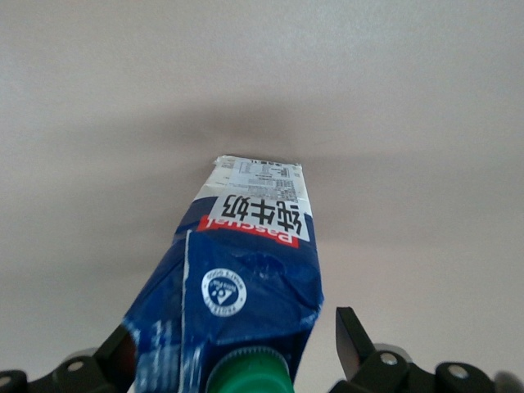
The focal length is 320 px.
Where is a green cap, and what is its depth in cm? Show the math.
Position in the image: (251, 368)
Opposite edges: (213, 369), (287, 369)
Apparent size = 287 - 213 = 74 px
True size ≈ 2.6 cm
Distance from the camera = focal length * true size / apparent size = 320 * 2.6 / 74 = 11.2 cm
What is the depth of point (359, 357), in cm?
11.3
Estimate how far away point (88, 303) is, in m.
0.34
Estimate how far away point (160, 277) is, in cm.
12.1
